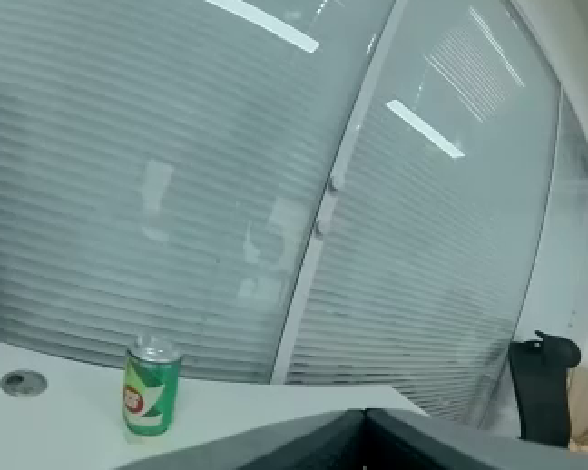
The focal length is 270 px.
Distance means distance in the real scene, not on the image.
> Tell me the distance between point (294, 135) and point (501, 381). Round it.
138 cm
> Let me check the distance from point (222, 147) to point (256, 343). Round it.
38 cm
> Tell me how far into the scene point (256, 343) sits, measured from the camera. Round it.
55 cm
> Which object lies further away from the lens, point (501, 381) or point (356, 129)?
point (501, 381)
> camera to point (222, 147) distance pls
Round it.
51 cm
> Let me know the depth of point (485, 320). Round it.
83 cm
